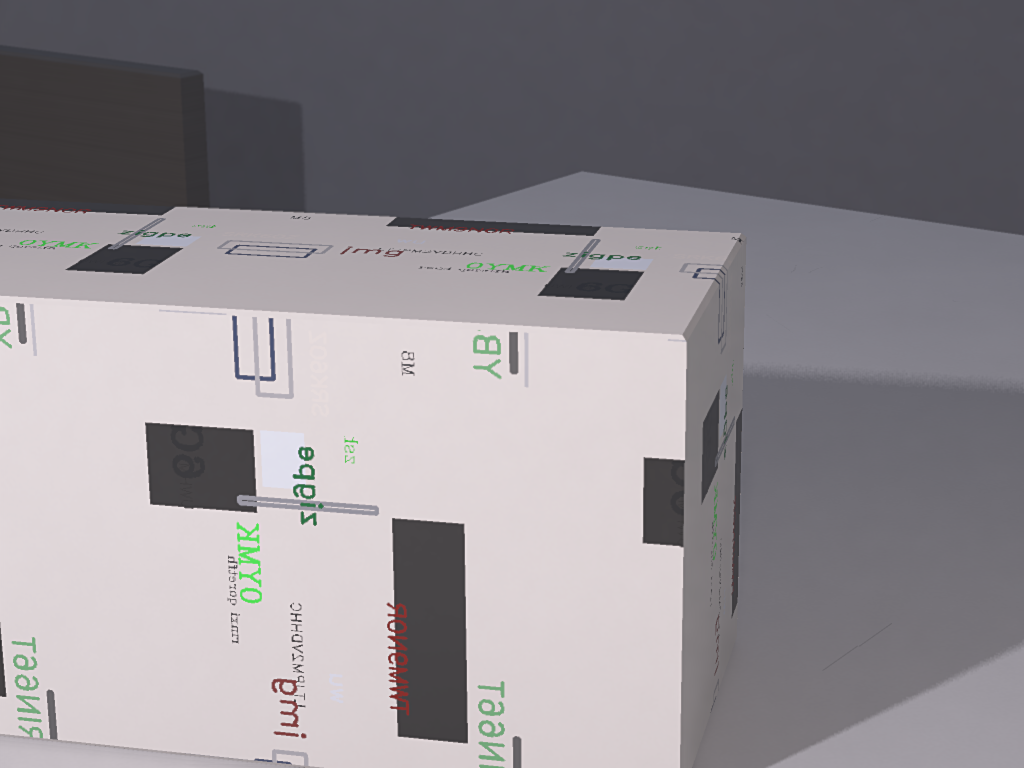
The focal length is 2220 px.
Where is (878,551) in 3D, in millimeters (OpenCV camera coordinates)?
(73, 34, 446)

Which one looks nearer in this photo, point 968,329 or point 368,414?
point 368,414

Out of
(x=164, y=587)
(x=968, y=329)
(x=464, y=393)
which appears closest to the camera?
(x=464, y=393)

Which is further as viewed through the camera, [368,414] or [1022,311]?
[1022,311]

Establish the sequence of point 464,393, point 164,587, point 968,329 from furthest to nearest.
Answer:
1. point 968,329
2. point 164,587
3. point 464,393

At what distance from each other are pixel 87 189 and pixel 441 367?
2318 mm

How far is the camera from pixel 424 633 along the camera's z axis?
34.6 centimetres

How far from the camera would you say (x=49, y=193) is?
8.629ft

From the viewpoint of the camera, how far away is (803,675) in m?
0.391

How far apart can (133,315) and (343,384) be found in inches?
1.36

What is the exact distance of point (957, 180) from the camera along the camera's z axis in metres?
3.057

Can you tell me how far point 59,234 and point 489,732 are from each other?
11.6 centimetres

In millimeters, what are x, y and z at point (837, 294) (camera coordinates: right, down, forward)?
(93, -25, 632)

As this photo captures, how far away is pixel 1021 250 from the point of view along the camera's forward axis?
2.228 ft

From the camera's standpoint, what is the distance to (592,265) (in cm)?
36.1

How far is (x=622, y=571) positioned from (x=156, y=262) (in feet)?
0.309

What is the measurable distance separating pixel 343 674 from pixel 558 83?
2.776 metres

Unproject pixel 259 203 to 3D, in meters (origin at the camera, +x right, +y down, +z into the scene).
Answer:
(-0.363, -0.259, 3.194)

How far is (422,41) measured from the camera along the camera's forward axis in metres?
3.093

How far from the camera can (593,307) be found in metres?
0.337

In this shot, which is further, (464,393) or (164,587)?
(164,587)

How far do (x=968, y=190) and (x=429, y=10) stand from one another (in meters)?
0.783

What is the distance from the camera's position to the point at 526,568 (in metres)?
0.339
